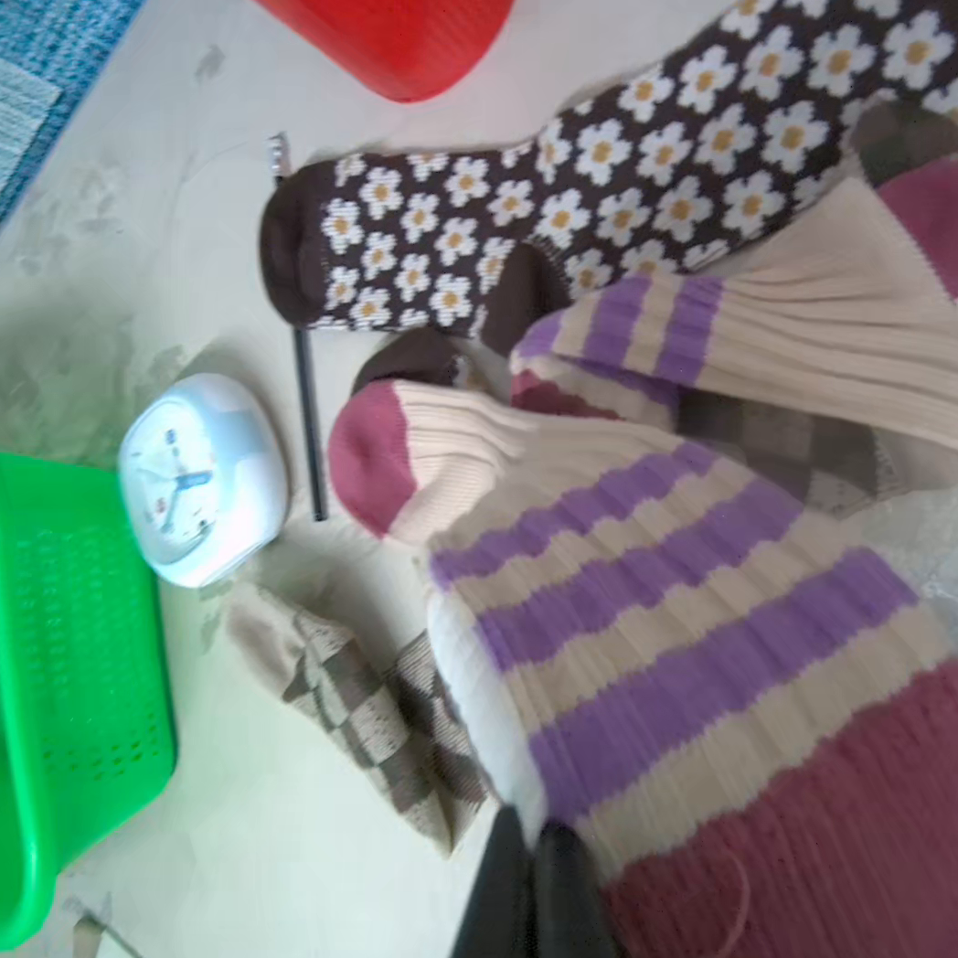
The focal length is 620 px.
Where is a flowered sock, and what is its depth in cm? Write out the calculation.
Position in the image: (677, 166)
Edges: (638, 76), (716, 258)
Size in pixels = √((716 - 638)² + (258 - 76)²) = 198 px
Physical size ≈ 7.4 cm
Depth = focal length × physical size / size in pixels = 620 × 7.4 / 198 = 23.2 cm
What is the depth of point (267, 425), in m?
0.332
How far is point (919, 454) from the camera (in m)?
0.200
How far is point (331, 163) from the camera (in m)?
0.304
